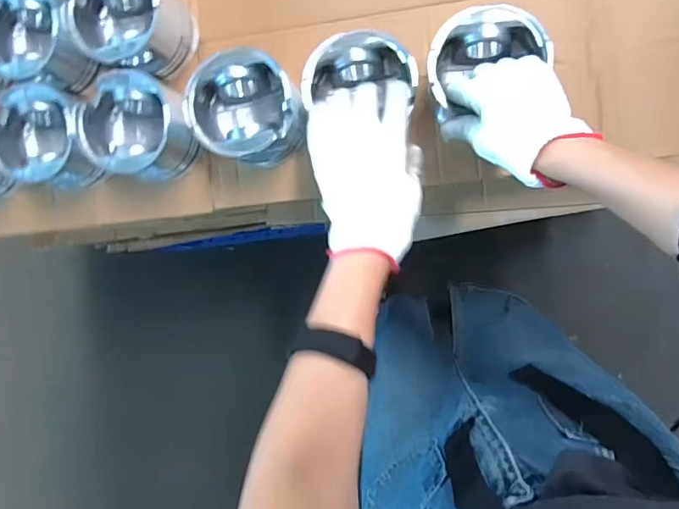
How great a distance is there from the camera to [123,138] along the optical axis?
1.908 feet

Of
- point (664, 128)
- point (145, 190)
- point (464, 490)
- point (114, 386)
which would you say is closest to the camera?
point (464, 490)

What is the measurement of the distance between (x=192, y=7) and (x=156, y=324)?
1.365 m

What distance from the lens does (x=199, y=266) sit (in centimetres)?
173.6

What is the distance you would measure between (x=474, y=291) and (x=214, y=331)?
3.852ft

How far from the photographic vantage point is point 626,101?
21.71 inches

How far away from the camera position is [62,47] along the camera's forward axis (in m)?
0.562

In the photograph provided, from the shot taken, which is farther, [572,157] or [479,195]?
[479,195]

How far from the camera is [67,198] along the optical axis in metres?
0.655

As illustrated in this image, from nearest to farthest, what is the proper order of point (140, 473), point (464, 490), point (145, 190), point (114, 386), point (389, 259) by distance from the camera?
point (464, 490)
point (389, 259)
point (145, 190)
point (114, 386)
point (140, 473)

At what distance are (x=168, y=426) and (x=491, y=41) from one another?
1.877 meters

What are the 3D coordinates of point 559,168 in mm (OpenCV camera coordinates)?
(172, -67, 388)

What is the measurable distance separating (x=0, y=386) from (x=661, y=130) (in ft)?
6.995

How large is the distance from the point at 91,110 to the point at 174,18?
5.46 inches

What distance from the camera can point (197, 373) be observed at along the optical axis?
193.9 centimetres

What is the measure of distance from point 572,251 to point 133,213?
3.681 ft

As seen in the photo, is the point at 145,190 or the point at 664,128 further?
the point at 145,190

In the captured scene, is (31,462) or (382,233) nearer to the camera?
(382,233)

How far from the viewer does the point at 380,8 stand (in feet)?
1.943

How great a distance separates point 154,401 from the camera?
1863mm

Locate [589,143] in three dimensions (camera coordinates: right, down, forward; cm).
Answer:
(18.8, -8.3, 37.1)

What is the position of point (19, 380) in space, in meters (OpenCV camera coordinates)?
(-1.100, 0.434, 1.689)

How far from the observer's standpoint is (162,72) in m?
0.603
